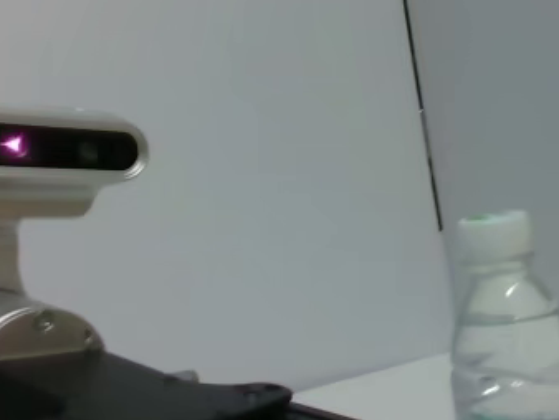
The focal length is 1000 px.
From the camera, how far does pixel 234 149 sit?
0.86 m

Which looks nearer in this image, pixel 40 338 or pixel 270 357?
pixel 40 338

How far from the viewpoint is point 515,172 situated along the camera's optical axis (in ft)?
2.63

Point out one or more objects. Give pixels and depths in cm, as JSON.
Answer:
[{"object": "bottle", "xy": [528, 412], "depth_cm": 41.5}]

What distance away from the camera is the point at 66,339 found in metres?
0.35

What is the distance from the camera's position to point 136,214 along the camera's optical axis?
0.83 metres

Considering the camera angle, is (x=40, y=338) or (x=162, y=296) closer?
(x=40, y=338)

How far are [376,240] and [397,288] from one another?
0.05 meters

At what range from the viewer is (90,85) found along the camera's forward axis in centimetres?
81.6

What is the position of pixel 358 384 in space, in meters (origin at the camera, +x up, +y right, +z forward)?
(-0.151, 0.068, 0.873)

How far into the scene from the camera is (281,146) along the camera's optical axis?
34.31 inches

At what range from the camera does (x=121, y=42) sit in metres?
0.82

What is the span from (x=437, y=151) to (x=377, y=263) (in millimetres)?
116

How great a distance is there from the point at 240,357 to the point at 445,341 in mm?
197

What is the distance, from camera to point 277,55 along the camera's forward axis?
866mm

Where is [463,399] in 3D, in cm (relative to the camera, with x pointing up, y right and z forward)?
(-8.2, 8.0, 43.3)

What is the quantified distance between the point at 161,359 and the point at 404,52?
0.35m
